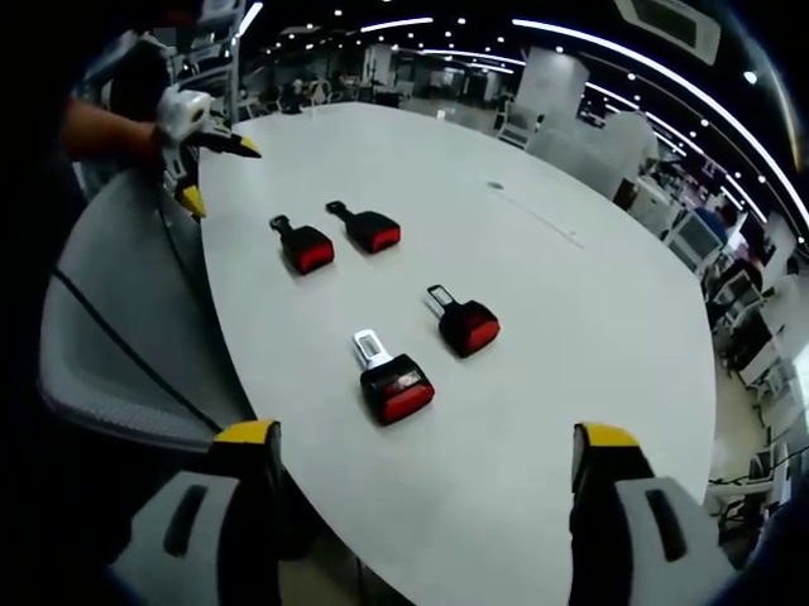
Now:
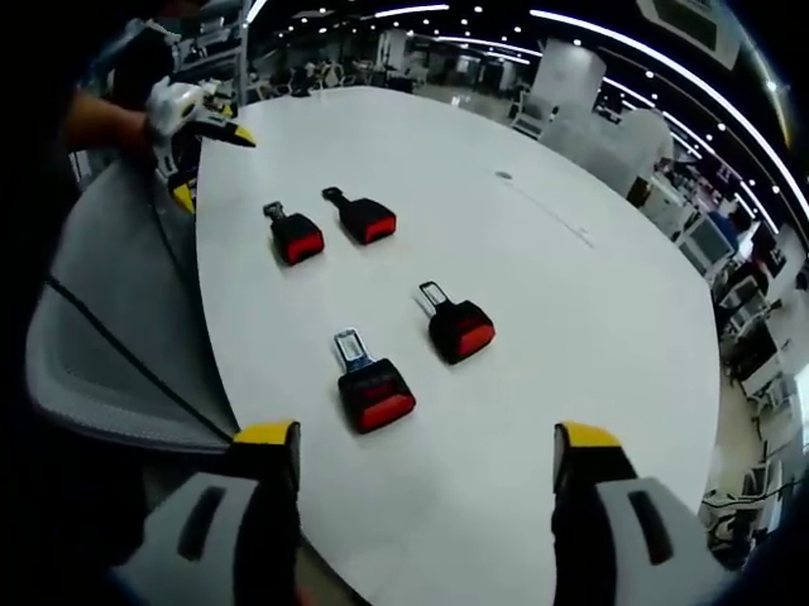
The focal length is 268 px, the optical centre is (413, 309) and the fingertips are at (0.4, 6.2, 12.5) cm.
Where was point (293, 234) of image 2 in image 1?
[304, 245]
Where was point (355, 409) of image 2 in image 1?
[378, 402]
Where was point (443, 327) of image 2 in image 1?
[452, 325]
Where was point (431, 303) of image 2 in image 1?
[439, 304]
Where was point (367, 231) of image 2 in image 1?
[374, 241]
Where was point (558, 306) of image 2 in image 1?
[554, 304]
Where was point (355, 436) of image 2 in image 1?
[379, 427]
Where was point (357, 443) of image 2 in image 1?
[380, 434]
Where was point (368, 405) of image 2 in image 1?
[391, 396]
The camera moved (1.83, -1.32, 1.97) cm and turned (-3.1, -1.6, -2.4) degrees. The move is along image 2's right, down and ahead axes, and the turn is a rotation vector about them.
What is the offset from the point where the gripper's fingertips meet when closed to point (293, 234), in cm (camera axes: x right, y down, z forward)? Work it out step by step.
In image 1: (304, 245)
Lens distortion: too large to triangulate
Estimated depth ≈ 26.7 cm
Right of the camera ≈ -13.2 cm
Down from the camera ≈ -8.3 cm
From the fingertips = (right, down, depth) - fingertips = (-13.2, -8.3, 26.7) - (0.4, 6.2, 12.5) = (-13.6, -14.5, 14.2) cm
Between the fingers? no
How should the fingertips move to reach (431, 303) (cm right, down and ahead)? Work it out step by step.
In image 1: (439, 304)
Lens distortion: small
With the camera's turn undone = (439, 304) rotated by (3.1, 1.6, 2.4) degrees = (447, 291)
Parallax in x = 447 - 431 = 16 px
Pixels from centre = 447 - 413 = 34 px
Depth = (focal length * move right - pixels from centre * move ahead) / parallax = (268 * 1.83 - 34 * 1.97) / 16 = (490.44 - 66.98) / 16 = 423.46 / 16 = 26.5 cm
Right of the camera = (x - centre x) * depth / focal length = (431 - 413) * 26.5 / 268 = 1.8 cm
Down from the camera = (y - centre y) * depth / focal length = (303 - 309) * 26.5 / 268 = -0.6 cm
From the fingertips = (right, down, depth) - fingertips = (1.8, -0.6, 26.5) - (0.4, 6.2, 12.5) = (1.4, -6.8, 14.0) cm
Between the fingers? no
